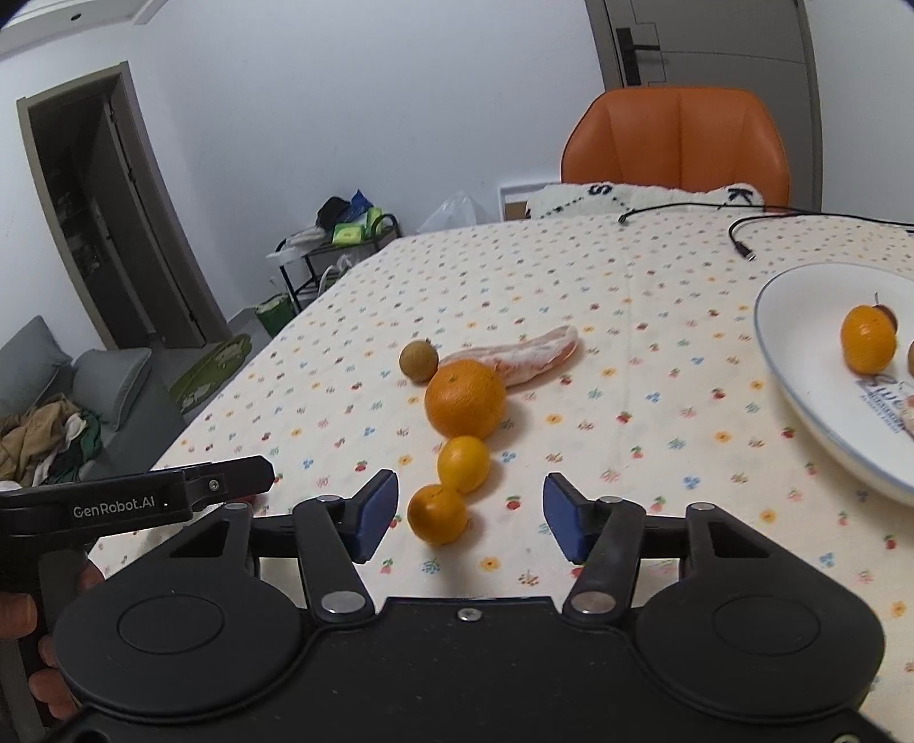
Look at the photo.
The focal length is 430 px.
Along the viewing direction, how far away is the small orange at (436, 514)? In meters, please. Approximately 0.163 m
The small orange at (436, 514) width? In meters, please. Approximately 0.025 m
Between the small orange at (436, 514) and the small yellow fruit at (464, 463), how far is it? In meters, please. Approximately 0.027 m
